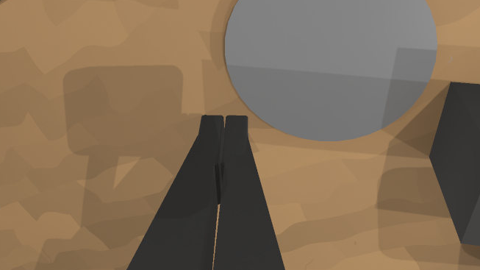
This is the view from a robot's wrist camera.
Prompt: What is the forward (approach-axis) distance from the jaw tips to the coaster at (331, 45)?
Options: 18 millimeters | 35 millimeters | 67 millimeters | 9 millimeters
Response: 67 millimeters

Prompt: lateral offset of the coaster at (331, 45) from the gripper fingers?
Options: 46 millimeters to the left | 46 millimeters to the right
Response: 46 millimeters to the right

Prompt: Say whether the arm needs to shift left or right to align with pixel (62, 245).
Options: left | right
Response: left

